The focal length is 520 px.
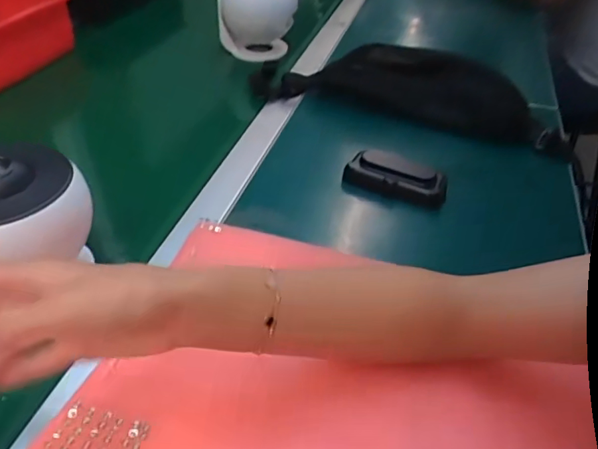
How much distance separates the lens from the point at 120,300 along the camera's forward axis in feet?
0.846

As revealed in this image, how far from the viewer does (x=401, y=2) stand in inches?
37.69

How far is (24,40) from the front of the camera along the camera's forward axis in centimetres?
70.1

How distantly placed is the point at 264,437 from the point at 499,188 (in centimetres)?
37.8

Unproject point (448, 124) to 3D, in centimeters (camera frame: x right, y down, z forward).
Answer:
(18.0, -12.1, 62.6)

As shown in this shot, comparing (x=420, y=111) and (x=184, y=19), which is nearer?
(x=420, y=111)

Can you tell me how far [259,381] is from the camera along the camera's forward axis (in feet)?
1.138

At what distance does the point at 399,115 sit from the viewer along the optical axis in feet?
2.057

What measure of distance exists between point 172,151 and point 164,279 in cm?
90.7

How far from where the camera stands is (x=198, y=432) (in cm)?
32.5

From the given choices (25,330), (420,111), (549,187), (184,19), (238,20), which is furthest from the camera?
(184,19)

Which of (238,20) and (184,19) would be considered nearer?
(238,20)

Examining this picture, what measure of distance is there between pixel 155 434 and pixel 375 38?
73.5cm

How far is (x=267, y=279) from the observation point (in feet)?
0.983

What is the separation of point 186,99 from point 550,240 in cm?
70.8

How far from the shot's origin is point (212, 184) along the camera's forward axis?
1.741 feet

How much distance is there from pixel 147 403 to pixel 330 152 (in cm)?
34.7

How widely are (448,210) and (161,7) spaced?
764mm

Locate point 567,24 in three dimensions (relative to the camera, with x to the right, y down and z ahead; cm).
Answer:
(49.8, -37.0, 96.2)

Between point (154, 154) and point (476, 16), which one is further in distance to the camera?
point (154, 154)

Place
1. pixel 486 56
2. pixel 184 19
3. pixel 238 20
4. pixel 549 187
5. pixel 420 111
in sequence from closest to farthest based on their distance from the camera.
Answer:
1. pixel 549 187
2. pixel 420 111
3. pixel 238 20
4. pixel 486 56
5. pixel 184 19

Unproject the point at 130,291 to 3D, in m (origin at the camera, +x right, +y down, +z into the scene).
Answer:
(-0.085, 0.034, 0.262)

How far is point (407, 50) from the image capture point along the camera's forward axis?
26.13 inches
